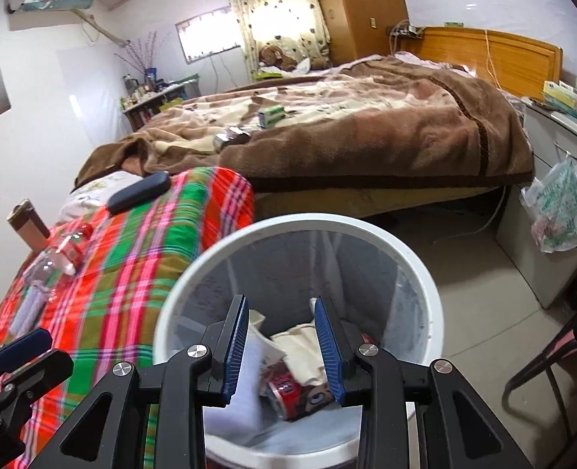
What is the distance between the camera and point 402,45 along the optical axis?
136.7cm

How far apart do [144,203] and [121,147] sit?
2.224ft

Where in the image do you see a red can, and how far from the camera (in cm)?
[288, 391], 19.8 cm

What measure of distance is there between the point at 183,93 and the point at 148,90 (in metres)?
0.49

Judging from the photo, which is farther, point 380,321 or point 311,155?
point 311,155

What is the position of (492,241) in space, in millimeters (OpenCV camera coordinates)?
(804, 20, 755)

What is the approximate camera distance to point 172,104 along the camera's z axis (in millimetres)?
1970

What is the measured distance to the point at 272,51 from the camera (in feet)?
6.51

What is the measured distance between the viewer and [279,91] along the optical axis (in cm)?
125.0

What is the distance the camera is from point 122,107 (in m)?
1.86

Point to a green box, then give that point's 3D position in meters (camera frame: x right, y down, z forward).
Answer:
[271, 116], at (-0.053, -0.384, 0.762)

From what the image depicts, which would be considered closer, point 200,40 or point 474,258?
point 474,258

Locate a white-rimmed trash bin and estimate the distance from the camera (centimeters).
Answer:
(408, 256), 20.0 centimeters

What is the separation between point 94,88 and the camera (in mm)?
1418

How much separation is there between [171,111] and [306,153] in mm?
1305

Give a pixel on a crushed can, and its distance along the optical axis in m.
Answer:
[231, 136], 0.717 m

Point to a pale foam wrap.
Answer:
[244,399]

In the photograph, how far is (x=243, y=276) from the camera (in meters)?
0.28

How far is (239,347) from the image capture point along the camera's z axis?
8.8 centimetres

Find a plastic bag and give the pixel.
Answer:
[555,210]

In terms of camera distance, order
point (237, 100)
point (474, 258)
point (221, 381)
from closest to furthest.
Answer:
1. point (221, 381)
2. point (474, 258)
3. point (237, 100)

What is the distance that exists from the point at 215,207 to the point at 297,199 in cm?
25.3

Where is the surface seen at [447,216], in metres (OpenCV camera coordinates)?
(0.661, -0.079, 0.905)
